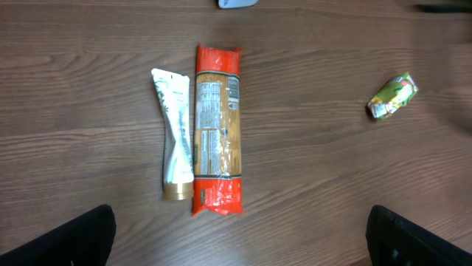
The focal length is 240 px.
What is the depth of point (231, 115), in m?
0.42
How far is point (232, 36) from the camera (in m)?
0.48
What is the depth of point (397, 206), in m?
0.55
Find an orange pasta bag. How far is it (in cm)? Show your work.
Pixel: (217, 152)
Opposite edges: (218, 49), (218, 213)
Size in the image = 213 − 49 = 164 px
Real size ≈ 28.6 cm
Distance from the camera = focal length × real size / size in the image = 240 × 28.6 / 164 = 41.9 cm
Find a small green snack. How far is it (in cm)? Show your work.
Pixel: (397, 92)
Opposite edges: (385, 86), (399, 107)
Size in the image = √((399 − 385)² + (107 − 86)²) = 25 px
Real size ≈ 6.1 cm
Distance from the camera = focal length × real size / size in the image = 240 × 6.1 / 25 = 58.6 cm
